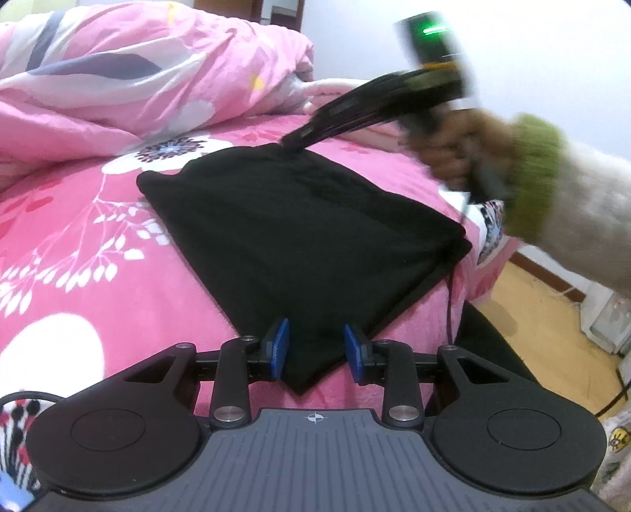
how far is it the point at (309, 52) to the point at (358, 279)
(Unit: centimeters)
91.5
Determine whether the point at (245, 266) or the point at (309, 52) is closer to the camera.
point at (245, 266)
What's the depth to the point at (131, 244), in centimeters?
19.0
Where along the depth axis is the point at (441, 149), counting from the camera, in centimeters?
21.6
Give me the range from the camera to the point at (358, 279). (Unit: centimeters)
18.2
